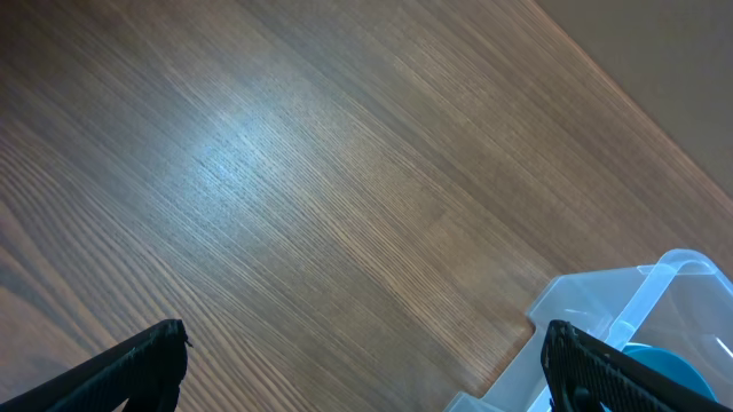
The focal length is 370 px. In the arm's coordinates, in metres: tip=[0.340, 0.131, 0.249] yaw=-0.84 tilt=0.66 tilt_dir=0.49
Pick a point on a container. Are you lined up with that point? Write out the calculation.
Container: pixel (653, 290)
Going straight down, the gripper lands at: (314, 292)
Gap right in the picture ~ 0.230 m
Gap up in the picture ~ 0.008 m
Picture right, in the arm's axes = (cos(yaw), sin(yaw)) = (cos(-0.84), sin(-0.84)) = (0.667, -0.745)
Picture up, in the arm's axes = (-sin(yaw), cos(yaw)) = (0.745, 0.667)
Move = gap right * picture right + gap up * picture up = 0.230 * (0.667, -0.745) + 0.008 * (0.745, 0.667) = (0.159, -0.166) m
New position = tip + move = (0.340, 0.131) + (0.159, -0.166) = (0.499, -0.035) m
Length of the move = sqrt(0.159**2 + (-0.166)**2) = 0.230 m
Lined up (within 0.02 m)? 0.230 >= 0.02, so no
